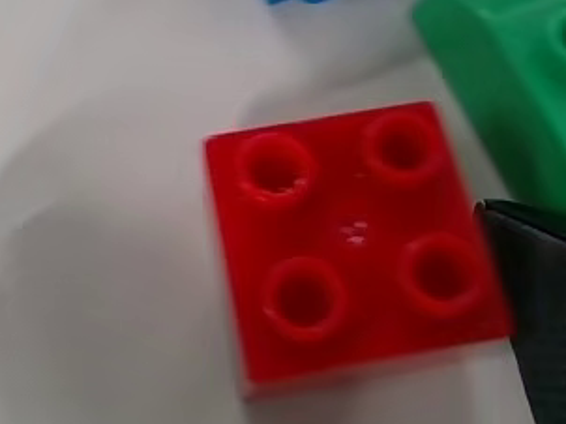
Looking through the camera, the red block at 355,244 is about 0.090 metres away.
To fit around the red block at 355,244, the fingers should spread 0.031 metres.
